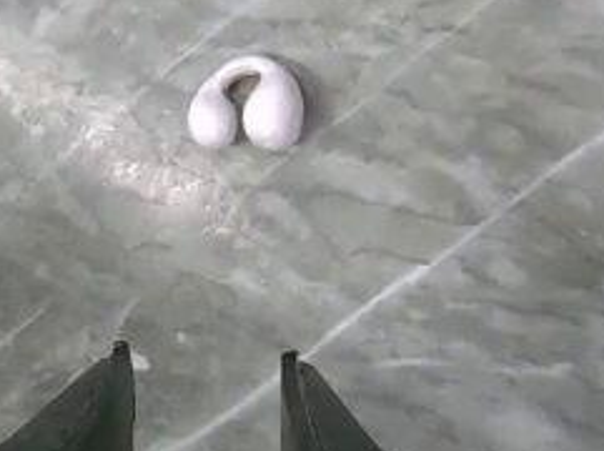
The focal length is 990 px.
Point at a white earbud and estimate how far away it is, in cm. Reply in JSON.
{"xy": [274, 114], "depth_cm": 22.5}
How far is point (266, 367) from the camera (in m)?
0.25
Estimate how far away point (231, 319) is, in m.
0.25
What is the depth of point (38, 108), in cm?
25.5
